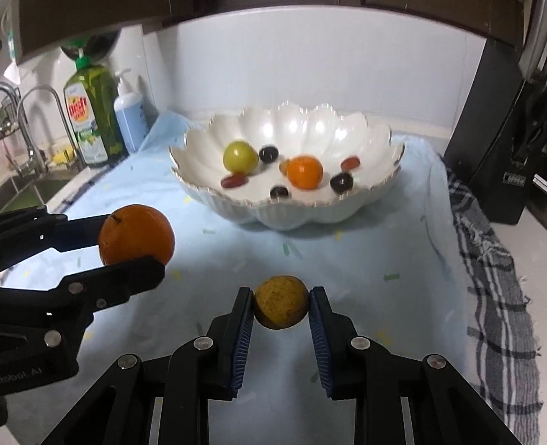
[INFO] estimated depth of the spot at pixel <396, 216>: 26.8 cm
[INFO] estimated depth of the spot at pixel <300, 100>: 40.8 cm
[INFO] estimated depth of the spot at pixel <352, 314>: 18.2 cm
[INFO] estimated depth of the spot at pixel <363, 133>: 33.9 cm
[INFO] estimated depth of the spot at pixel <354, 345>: 7.4 cm
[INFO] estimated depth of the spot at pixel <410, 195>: 29.5 cm
